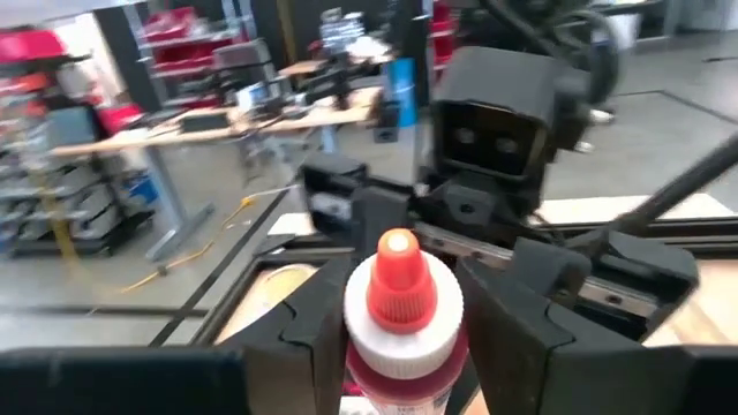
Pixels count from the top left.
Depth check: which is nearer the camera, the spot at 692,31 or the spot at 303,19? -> spot at 303,19
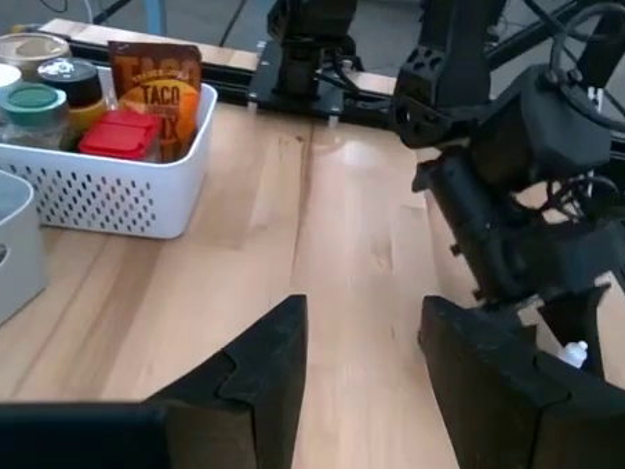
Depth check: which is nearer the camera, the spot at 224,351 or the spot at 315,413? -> spot at 224,351
